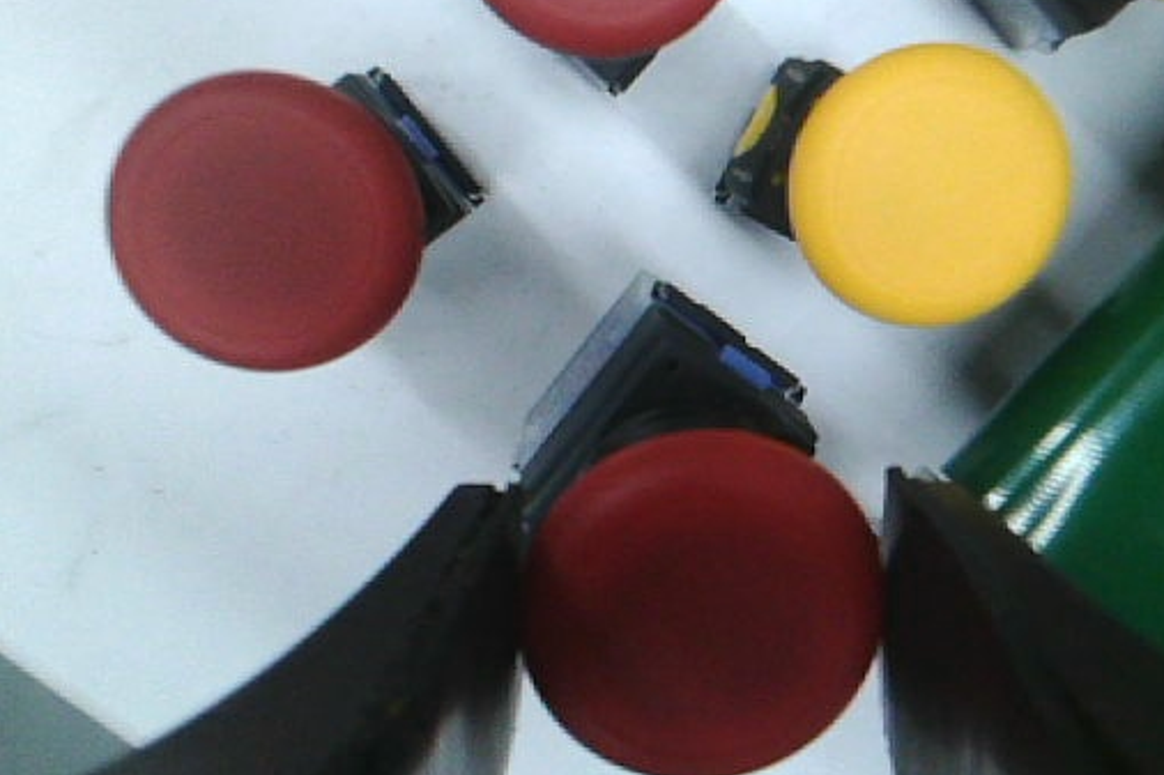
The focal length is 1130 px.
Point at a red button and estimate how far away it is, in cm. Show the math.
Pixel: (705, 580)
Edge pixels: (525, 604), (879, 604)
Size in pixels = 879 - 525 = 354 px
Actual size ≈ 3.8 cm
Distance from the camera = focal length * actual size / size in pixels = 1130 * 3.8 / 354 = 12.1 cm
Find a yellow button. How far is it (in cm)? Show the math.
Pixel: (930, 169)
Edge pixels: (929, 44), (929, 323)
Size in pixels = 323 - 44 = 279 px
Actual size ≈ 3.7 cm
Distance from the camera = focal length * actual size / size in pixels = 1130 * 3.7 / 279 = 15.0 cm
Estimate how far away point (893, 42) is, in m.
0.221
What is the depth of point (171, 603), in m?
0.223
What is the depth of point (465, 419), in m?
0.224
